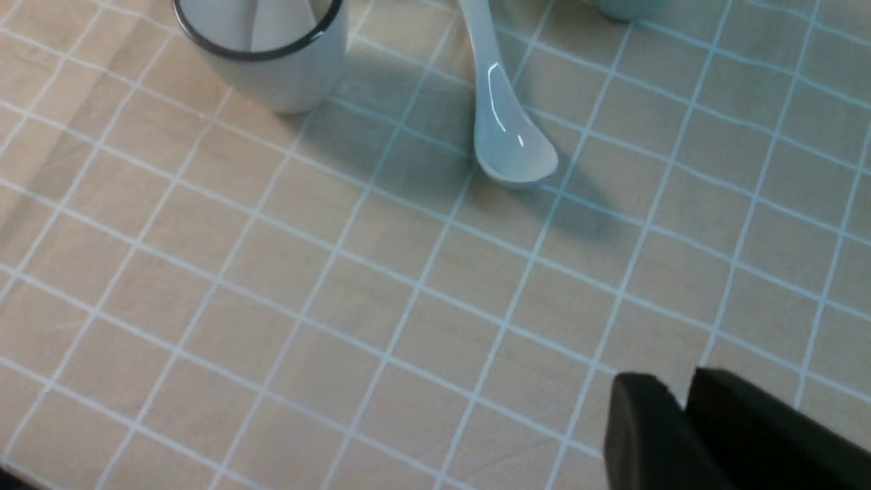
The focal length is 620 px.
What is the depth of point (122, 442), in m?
0.30
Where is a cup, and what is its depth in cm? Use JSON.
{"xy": [264, 69], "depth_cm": 27.5}
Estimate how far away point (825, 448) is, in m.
0.09
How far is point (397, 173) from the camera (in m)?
0.34
